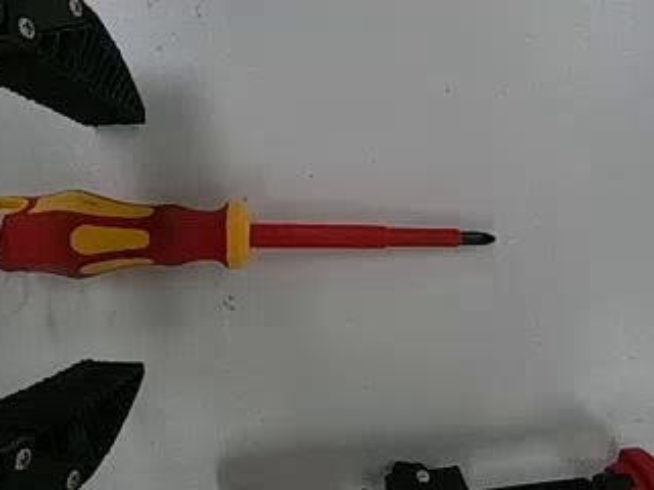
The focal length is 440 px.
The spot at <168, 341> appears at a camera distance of 187 millimeters.
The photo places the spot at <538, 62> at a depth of 186 millimeters.
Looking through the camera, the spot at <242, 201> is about 183 millimeters away.
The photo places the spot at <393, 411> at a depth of 200 millimeters.
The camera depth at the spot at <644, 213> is 198 millimeters.
